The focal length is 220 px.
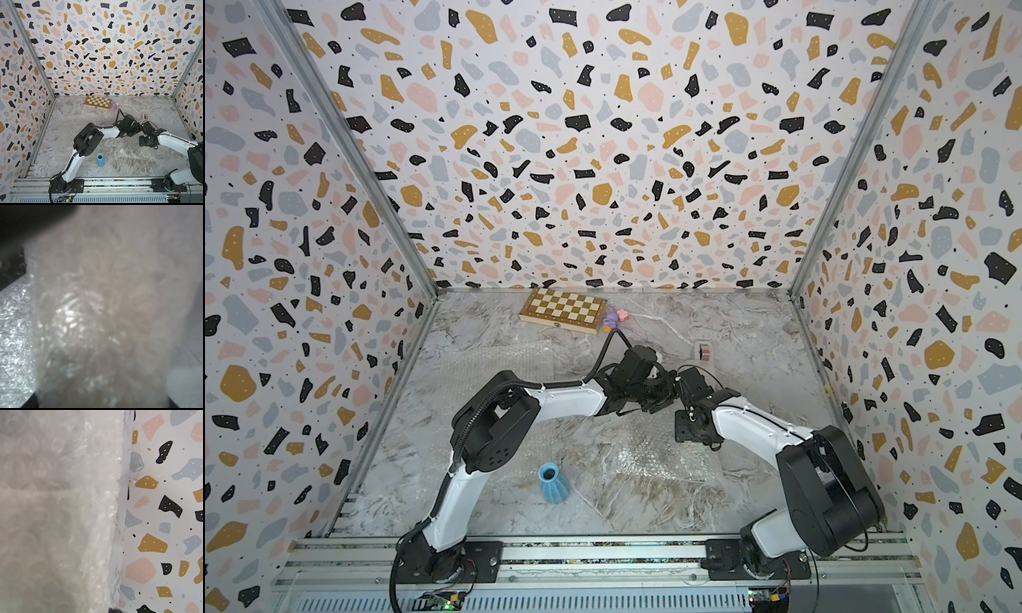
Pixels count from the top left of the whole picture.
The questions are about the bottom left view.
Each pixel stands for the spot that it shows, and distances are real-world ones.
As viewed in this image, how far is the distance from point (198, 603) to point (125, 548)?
16.0cm

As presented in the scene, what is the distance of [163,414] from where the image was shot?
18.00 inches

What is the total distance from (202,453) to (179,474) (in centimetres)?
4.8

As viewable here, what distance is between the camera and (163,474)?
484mm

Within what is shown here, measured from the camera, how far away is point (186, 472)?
47.6cm

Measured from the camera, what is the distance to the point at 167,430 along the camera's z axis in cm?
46.3

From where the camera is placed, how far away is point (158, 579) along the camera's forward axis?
21.15 inches

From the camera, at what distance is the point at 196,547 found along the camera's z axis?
507 millimetres

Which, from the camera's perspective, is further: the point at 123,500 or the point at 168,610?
the point at 168,610

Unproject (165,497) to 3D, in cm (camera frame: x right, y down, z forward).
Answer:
(11.5, -2.8, 49.5)

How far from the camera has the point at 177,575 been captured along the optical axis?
0.527 m

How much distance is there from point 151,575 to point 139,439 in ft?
0.875

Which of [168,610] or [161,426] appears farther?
[168,610]

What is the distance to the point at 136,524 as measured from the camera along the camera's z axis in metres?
0.520

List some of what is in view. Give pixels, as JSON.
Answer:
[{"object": "wrapped vase", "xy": [33, 529]}]

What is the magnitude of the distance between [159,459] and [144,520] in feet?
0.388

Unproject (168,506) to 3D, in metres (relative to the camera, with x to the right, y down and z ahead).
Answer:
(0.121, -0.012, 0.497)
